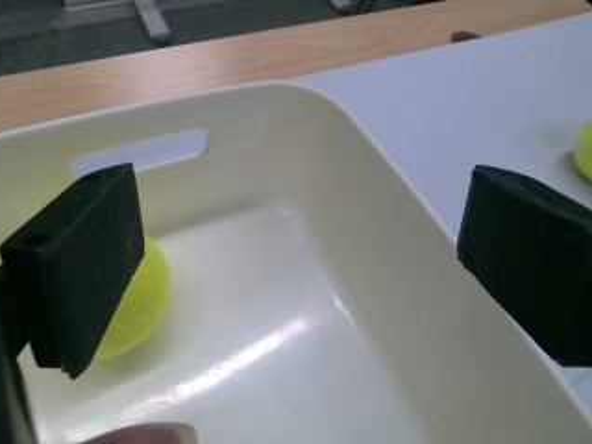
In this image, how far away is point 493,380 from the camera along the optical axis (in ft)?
0.553

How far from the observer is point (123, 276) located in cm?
9.1

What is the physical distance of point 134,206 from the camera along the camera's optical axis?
0.096 metres

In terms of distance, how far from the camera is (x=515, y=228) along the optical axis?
0.282ft

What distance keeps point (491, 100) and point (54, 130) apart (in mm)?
369

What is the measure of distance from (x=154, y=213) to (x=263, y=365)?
0.109m

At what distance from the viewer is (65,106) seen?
32.6 centimetres

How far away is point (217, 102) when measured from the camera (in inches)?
7.95

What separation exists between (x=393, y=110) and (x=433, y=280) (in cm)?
21.3

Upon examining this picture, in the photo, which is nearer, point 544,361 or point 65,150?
point 544,361

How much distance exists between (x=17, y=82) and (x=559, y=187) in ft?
1.523

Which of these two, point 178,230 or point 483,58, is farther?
point 483,58

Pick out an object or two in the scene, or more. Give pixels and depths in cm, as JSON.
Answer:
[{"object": "binned ball", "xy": [134, 300], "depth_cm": 18.0}]

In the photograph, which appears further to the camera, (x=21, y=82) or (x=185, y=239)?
(x=21, y=82)

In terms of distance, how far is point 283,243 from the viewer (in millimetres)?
262

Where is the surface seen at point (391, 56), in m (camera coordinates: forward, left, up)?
(0.441, -0.103, 0.180)

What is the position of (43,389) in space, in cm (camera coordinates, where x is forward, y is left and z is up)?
(19.3, 12.6, -8.4)

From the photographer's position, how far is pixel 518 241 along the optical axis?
8.5 centimetres
